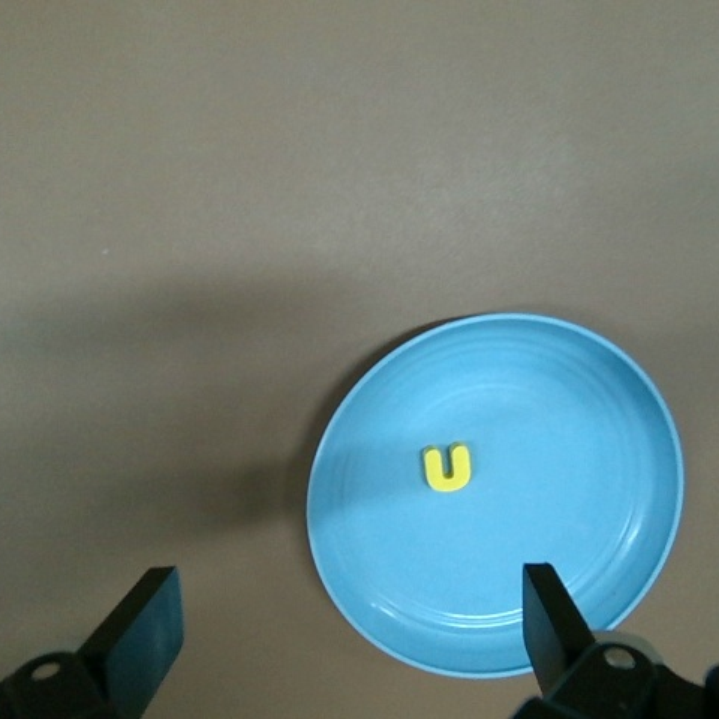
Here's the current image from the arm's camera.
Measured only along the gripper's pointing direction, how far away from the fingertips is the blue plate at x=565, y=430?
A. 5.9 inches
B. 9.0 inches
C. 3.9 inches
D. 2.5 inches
A
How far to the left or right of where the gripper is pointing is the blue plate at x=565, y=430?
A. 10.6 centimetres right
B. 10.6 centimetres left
A
